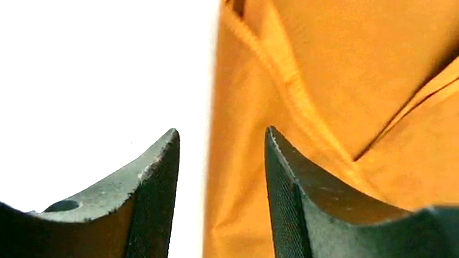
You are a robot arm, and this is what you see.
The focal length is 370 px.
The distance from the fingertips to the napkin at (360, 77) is 16.8 cm.
